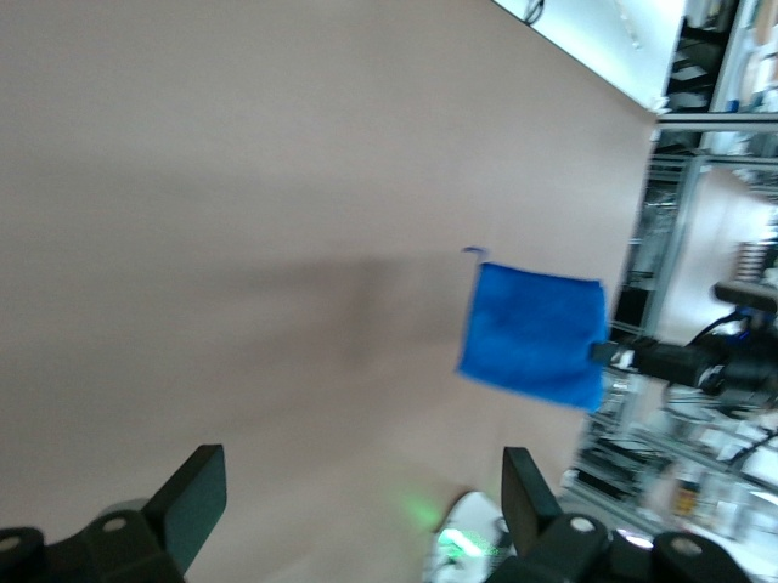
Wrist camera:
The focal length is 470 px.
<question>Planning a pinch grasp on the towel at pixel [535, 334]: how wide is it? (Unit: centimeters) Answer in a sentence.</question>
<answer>In reality, the towel at pixel [535, 334] is 14.7 centimeters wide.</answer>
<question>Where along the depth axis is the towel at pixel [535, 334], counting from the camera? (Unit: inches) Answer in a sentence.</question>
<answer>The distance from the camera to the towel at pixel [535, 334] is 21.7 inches.</answer>
